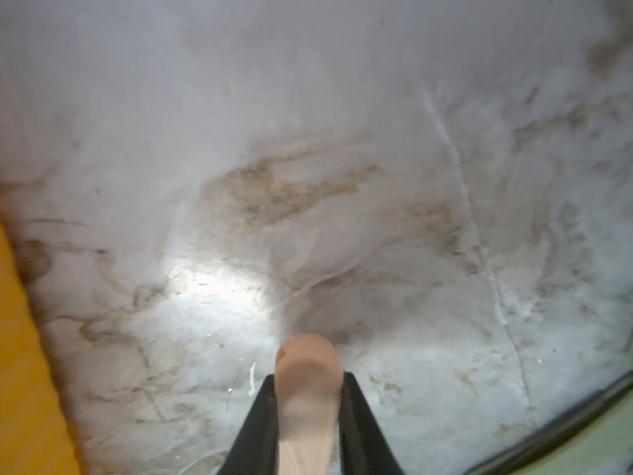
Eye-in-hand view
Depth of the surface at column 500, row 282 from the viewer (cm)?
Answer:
About 9.7 cm
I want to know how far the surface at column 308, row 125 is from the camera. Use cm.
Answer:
About 7.8 cm
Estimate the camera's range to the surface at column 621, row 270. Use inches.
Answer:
About 3.8 in
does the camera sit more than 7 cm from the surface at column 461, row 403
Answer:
Yes
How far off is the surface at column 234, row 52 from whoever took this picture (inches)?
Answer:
About 2.8 in
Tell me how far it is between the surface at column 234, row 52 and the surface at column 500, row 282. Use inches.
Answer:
About 4.4 in
